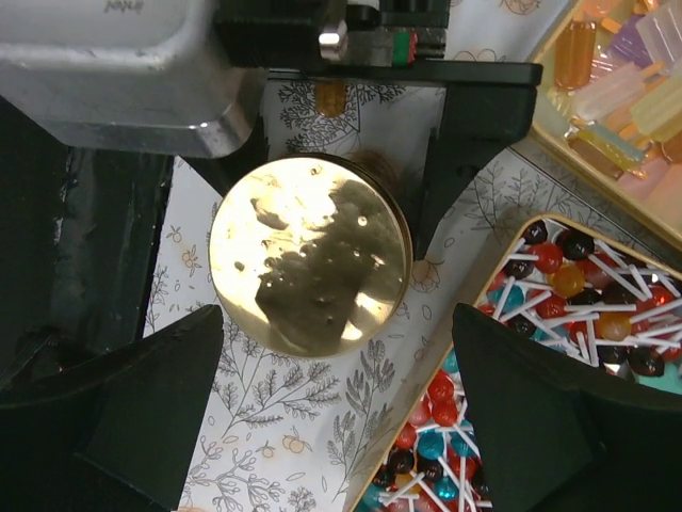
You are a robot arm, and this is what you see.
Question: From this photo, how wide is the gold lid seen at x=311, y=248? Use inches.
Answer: I'd estimate 3.2 in.

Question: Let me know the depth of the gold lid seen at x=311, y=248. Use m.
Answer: Roughly 0.162 m.

